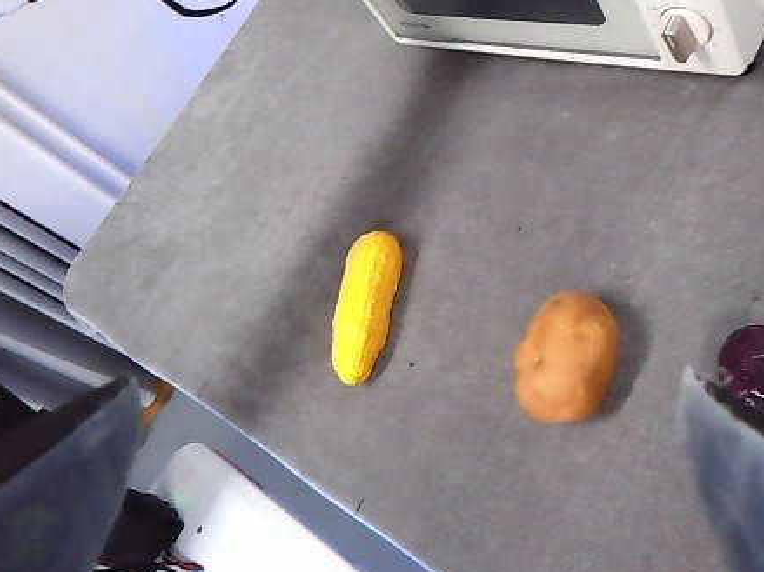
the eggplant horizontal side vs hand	right
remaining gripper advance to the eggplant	11.0 in
